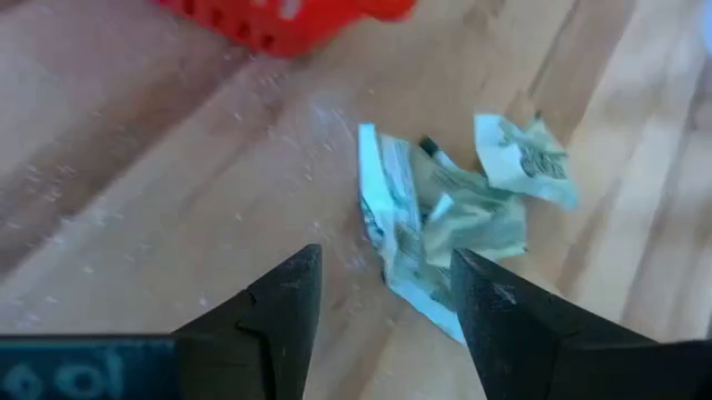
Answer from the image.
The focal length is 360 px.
Q: Looking at this photo, what's the depth of the spot at pixel [29, 230]? (Unit: centimeters)
A: 8.4 cm
Q: Looking at this photo, what's the depth of the spot at pixel [511, 317]? (Unit: centimeters)
A: 7.7 cm
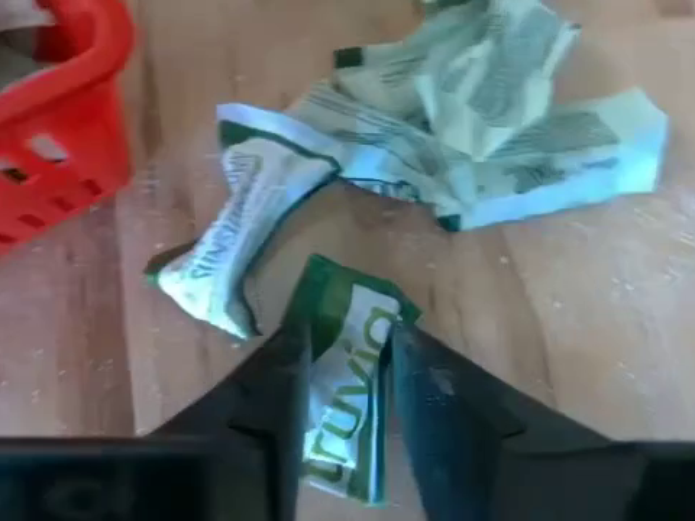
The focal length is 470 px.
Q: Looking at this photo, what's the depth of the spot at pixel [274, 377]? (Unit: centimeters)
A: 7.6 cm
Q: Looking at this photo, what's the depth of the spot at pixel [578, 427]? (Unit: centimeters)
A: 6.4 cm
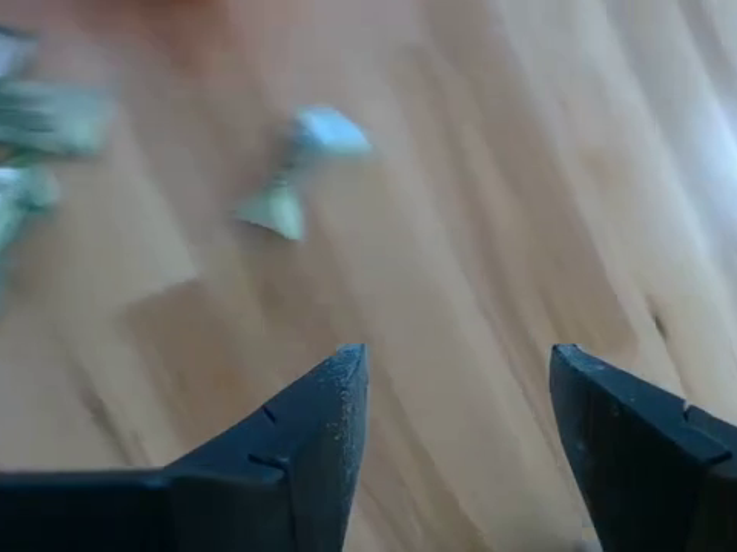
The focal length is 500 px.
Q: Looking at this photo, what's the depth of the spot at pixel [645, 296]? (Unit: centimeters)
A: 23.1 cm
Q: Looking at this photo, what's the depth of the spot at pixel [323, 174]? (Unit: centimeters)
A: 21.2 cm
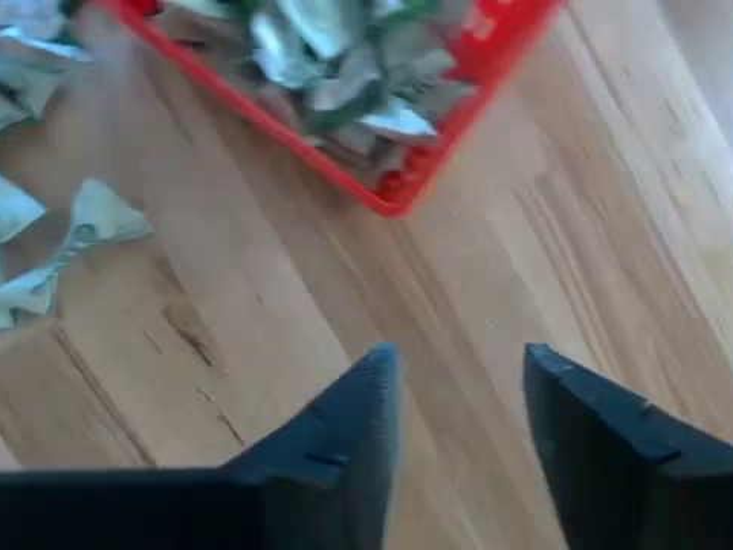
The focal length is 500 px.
Q: Looking at this photo, what's the depth of the spot at pixel [243, 422]? (Unit: centimeters)
A: 22.1 cm
Q: Looking at this photo, what's the depth of the spot at pixel [422, 236]? (Unit: centimeters)
A: 22.9 cm
